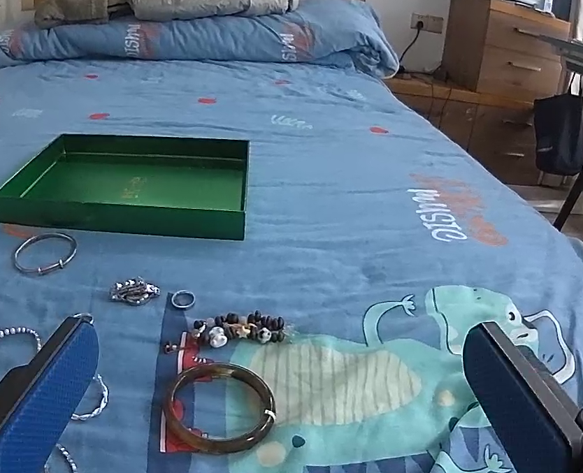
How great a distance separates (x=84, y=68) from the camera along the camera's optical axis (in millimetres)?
1189

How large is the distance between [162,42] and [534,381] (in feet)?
4.92

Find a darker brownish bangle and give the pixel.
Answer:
[219,408]

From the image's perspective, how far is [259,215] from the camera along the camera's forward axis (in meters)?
0.51

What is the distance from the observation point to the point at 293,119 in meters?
0.87

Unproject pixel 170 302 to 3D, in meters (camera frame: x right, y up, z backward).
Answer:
(-0.105, -0.058, -0.363)

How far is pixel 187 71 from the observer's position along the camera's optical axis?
3.882 ft

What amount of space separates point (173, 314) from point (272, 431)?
0.14 meters

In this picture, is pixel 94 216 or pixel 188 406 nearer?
pixel 188 406

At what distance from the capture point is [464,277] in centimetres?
42.7

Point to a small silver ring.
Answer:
(182, 300)

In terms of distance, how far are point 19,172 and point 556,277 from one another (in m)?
0.67

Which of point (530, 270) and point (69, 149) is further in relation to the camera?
point (69, 149)

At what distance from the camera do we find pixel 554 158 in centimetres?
155.4

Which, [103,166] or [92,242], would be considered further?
[103,166]

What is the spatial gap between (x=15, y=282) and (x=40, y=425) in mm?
350

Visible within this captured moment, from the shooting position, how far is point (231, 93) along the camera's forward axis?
1.00 meters

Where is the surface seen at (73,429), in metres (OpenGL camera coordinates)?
(-0.146, -0.135, -0.246)

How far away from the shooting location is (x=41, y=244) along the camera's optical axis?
40.7 centimetres
